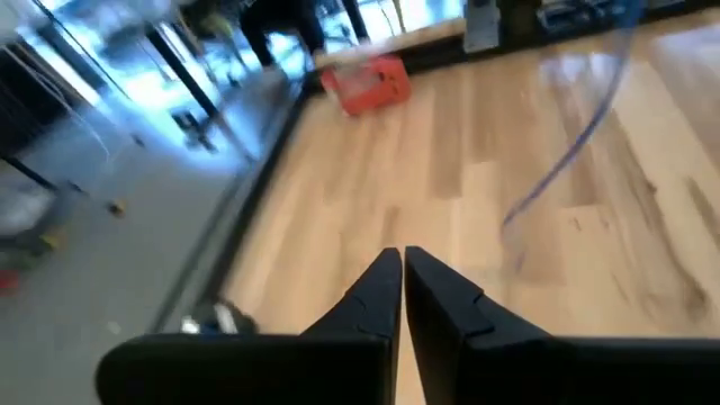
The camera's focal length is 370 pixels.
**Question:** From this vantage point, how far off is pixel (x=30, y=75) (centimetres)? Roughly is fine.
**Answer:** The camera is 359 cm from pixel (x=30, y=75).

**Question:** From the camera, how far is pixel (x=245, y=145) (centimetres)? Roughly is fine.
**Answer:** Roughly 248 cm from the viewpoint.

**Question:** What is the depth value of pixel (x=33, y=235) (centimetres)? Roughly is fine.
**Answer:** It's about 253 cm away.

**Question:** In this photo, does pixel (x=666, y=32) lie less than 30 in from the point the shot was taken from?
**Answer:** yes

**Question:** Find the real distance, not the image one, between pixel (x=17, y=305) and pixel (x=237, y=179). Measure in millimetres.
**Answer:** The distance is about 1505 mm.

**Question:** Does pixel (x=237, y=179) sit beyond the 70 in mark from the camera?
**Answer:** yes

